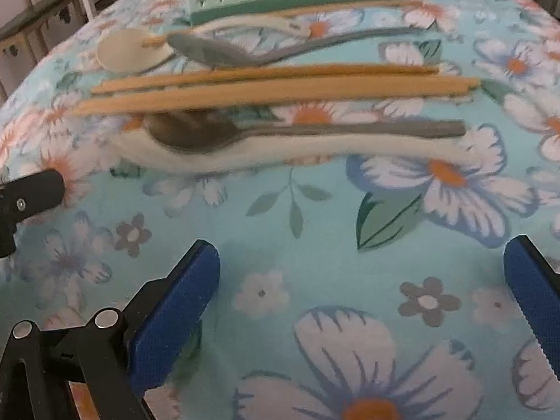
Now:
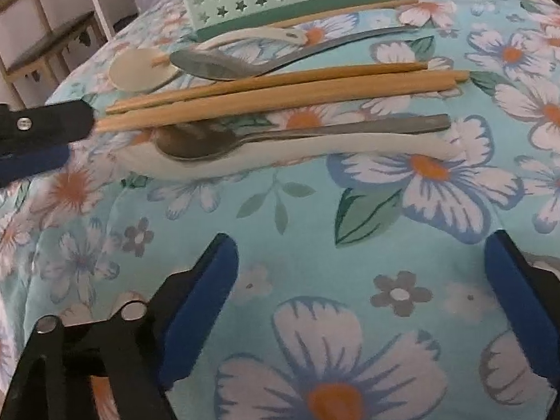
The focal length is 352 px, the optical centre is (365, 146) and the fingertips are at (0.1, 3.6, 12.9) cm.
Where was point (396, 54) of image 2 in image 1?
[405, 55]
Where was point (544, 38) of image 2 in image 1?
[545, 51]
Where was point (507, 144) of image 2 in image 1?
[519, 154]
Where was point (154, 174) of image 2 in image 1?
[148, 164]
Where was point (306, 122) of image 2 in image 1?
[315, 118]
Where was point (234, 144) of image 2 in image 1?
[237, 137]
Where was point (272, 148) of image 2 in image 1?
[279, 144]
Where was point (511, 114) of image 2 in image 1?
[520, 124]
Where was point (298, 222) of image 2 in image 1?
[315, 225]
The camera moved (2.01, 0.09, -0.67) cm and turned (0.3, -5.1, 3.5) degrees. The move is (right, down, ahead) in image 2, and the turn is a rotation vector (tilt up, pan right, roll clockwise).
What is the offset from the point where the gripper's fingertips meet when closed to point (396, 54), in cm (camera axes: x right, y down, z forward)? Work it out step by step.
In image 1: (405, 55)
Lens distortion: small
Without the rotation = (405, 55) rotated by (-0.3, 5.1, -3.5) degrees = (431, 52)
Parallax in x = 431 - 396 = 35 px
Pixels from centre = 431 - 365 = 66 px
Depth = (focal length * move right - pixels from centre * move ahead) / parallax = (352 * 2.01 - 66 * (-0.67)) / 35 = (707.52 - (-44.22)) / 35 = 751.74 / 35 = 21.5 cm
Right of the camera: about 2.0 cm
Down from the camera: about -5.8 cm
From the fingertips = (right, down, depth) - fingertips = (2.0, -5.8, 21.5) - (0.1, 3.6, 12.9) = (1.9, -9.4, 8.6) cm
Between the fingers? no
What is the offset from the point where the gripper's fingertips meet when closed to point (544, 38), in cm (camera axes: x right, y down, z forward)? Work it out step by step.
In image 1: (545, 51)
Lens distortion: noticeable, but triangulation still works here
Without the rotation = (545, 51) rotated by (-0.3, 5.1, -3.5) degrees = (580, 36)
Parallax in x = 580 - 544 = 36 px
Pixels from centre = 580 - 365 = 215 px
Depth = (focal length * move right - pixels from centre * move ahead) / parallax = (352 * 2.01 - 215 * (-0.67)) / 36 = (707.52 - (-144.05)) / 36 = 851.57 / 36 = 23.7 cm
Right of the camera: about 13.9 cm
Down from the camera: about -8.3 cm
From the fingertips = (right, down, depth) - fingertips = (13.9, -8.3, 23.7) - (0.1, 3.6, 12.9) = (13.8, -11.9, 10.8) cm
Between the fingers? no
